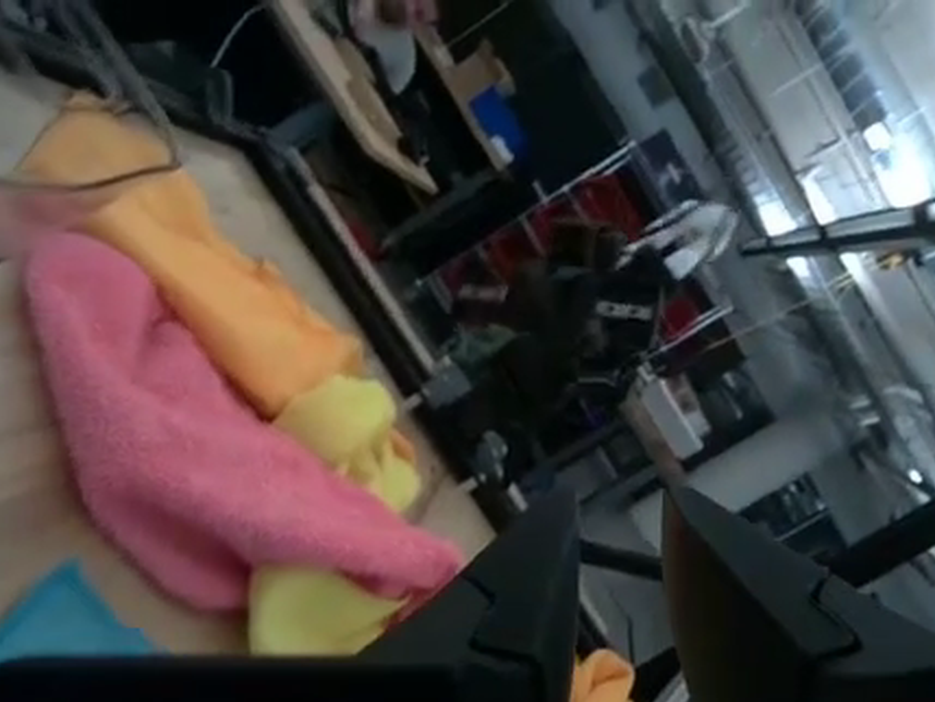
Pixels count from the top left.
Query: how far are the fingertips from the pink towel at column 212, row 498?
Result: approximately 25.5 centimetres
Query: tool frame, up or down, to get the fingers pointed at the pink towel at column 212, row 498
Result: down
